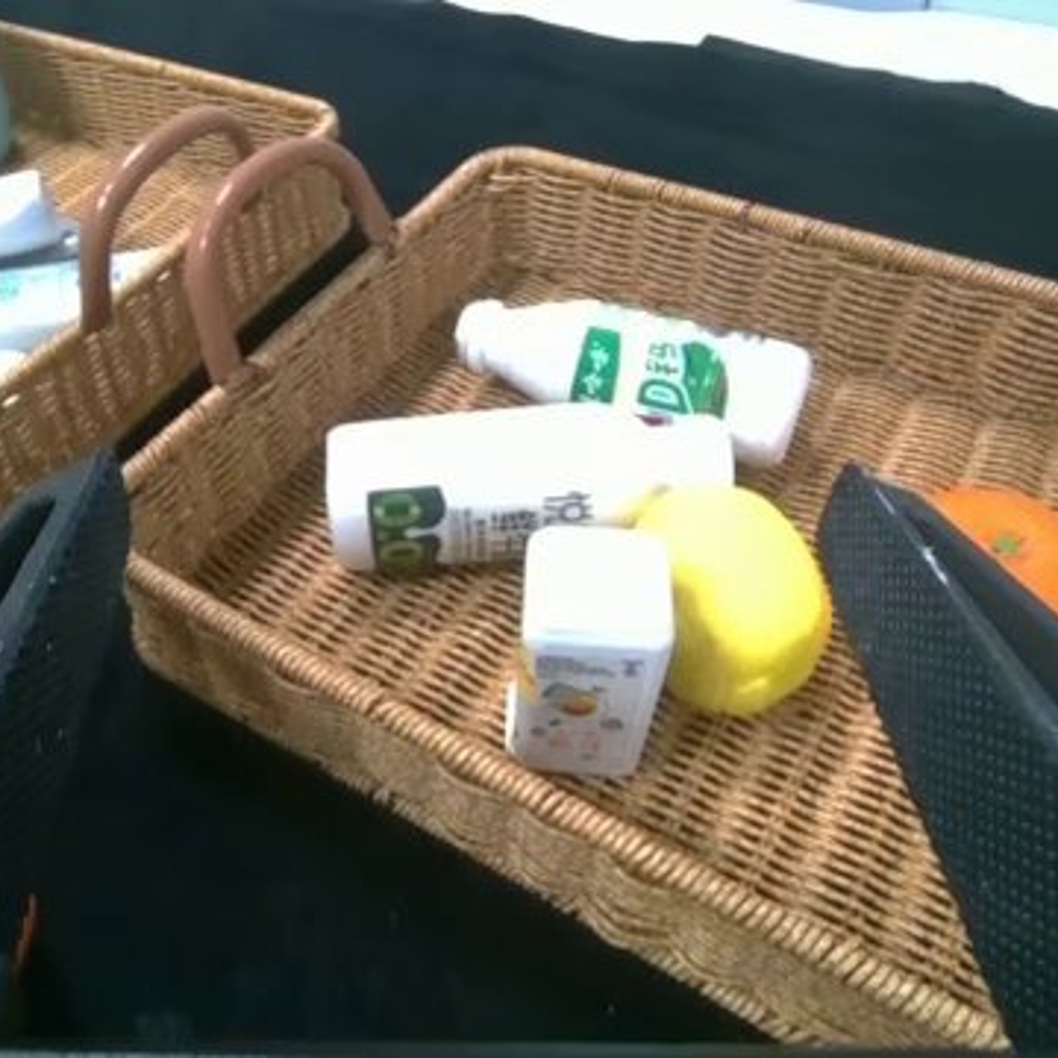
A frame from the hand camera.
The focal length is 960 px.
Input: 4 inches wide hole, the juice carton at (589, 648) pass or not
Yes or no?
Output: yes
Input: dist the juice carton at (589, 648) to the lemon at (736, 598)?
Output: 2.4 inches
